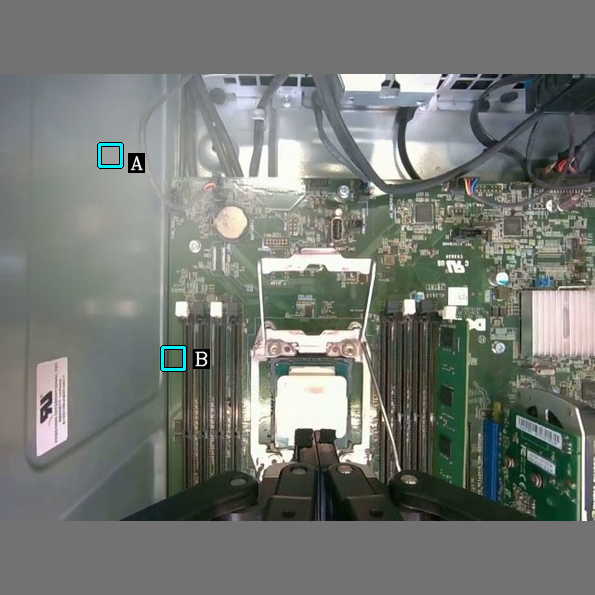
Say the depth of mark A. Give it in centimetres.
Roughly 16.2 centimeters

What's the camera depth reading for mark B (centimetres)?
Roughly 23.3 centimeters

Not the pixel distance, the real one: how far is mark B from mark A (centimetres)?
Roughly 12.3 centimeters

